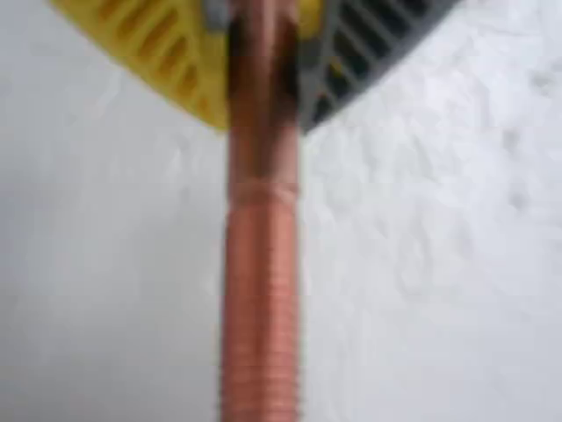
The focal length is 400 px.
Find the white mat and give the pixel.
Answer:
(457, 264)

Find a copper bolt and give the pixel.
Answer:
(262, 291)

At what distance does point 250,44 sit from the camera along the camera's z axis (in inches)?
3.18

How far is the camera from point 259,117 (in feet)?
0.255

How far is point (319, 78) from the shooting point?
0.282 feet

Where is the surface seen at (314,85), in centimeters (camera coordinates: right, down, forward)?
(1.0, -2.6, 8.8)

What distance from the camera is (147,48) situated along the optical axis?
7.7 cm

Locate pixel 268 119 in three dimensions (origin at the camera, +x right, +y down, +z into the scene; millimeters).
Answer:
(-1, -17, 78)

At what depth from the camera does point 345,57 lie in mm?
79

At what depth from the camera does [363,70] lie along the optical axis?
0.262 feet

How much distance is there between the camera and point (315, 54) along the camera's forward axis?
8.2cm

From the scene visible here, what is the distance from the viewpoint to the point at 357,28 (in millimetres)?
72
